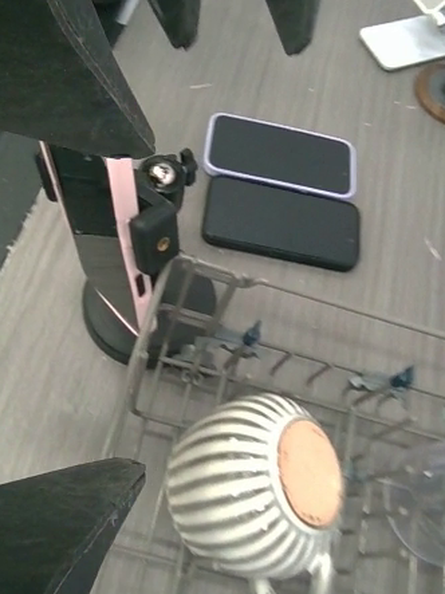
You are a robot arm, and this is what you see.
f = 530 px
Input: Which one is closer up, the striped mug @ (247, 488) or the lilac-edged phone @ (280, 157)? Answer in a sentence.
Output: Of the striped mug @ (247, 488) and the lilac-edged phone @ (280, 157), nearest the camera position is the striped mug.
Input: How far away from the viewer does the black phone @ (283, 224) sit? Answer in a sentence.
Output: In this image, the depth of the black phone @ (283, 224) is roughly 48.9 centimetres.
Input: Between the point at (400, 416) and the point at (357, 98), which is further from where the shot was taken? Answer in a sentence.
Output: Of the two, the point at (357, 98) and the point at (400, 416), the farther is the point at (357, 98).
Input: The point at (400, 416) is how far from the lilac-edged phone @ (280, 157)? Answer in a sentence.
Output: A string stretched from the lilac-edged phone @ (280, 157) to the point at (400, 416) would measure 26.6 centimetres.
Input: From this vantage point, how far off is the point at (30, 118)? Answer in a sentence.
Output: The point at (30, 118) appears at a camera distance of 12.0 centimetres.
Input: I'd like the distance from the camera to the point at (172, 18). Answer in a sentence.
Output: Relative to the camera, the point at (172, 18) sits at a depth of 23.3 centimetres.
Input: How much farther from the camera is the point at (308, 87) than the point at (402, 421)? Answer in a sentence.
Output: Along the optical axis, the point at (308, 87) is offset behind the point at (402, 421) by 14.9 centimetres.
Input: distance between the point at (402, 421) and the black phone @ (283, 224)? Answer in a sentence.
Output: The distance of the point at (402, 421) from the black phone @ (283, 224) is about 20.1 centimetres.
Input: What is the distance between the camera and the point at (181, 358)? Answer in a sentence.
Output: As far as I can tell, the point at (181, 358) is 39.4 centimetres from the camera.
